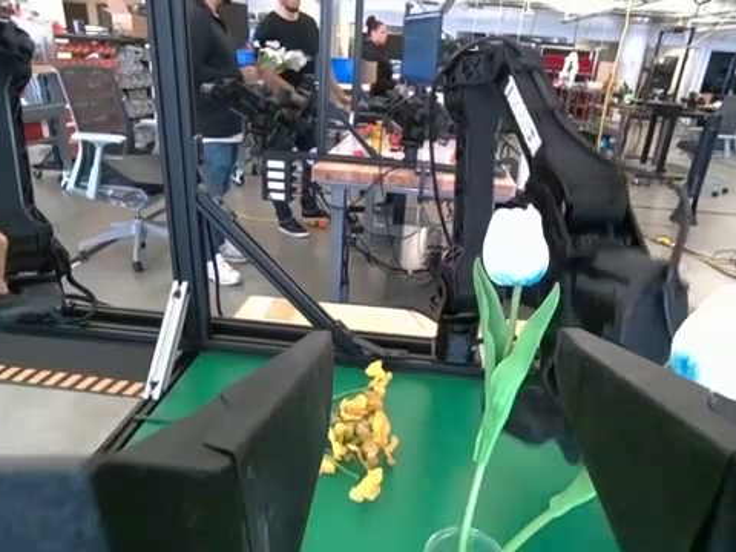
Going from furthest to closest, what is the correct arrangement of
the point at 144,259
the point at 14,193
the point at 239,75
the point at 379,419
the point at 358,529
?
1. the point at 144,259
2. the point at 239,75
3. the point at 14,193
4. the point at 379,419
5. the point at 358,529

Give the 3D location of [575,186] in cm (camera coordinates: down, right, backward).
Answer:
(-7.3, 17.0, -39.7)

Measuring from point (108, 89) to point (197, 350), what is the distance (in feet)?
9.192

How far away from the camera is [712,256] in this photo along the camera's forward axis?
350.3 cm

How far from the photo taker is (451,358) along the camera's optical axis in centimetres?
67.2

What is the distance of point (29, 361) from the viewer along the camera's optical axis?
2.212 ft

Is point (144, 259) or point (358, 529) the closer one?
point (358, 529)

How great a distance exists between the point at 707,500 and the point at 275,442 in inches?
2.22

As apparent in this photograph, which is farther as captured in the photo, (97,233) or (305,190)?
(97,233)

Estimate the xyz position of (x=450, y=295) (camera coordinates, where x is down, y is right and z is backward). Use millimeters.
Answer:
(24, 106, -639)

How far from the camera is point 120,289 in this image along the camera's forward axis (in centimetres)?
272.8

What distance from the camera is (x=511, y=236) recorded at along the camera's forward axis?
28.2 cm

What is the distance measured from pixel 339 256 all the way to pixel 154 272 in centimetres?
141.3

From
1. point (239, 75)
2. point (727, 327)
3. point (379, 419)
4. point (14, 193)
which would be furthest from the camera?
point (239, 75)

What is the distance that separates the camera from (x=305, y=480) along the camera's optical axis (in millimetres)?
85

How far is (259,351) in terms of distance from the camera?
699 mm

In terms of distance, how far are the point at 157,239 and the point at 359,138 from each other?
191.6cm

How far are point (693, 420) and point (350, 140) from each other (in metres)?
2.184

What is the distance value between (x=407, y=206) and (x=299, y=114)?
1.047 metres

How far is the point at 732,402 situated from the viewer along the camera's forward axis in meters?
0.069

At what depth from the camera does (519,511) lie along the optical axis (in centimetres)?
47.2

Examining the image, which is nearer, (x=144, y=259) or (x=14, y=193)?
(x=14, y=193)

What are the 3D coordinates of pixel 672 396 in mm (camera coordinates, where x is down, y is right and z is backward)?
(17, 44, -70)
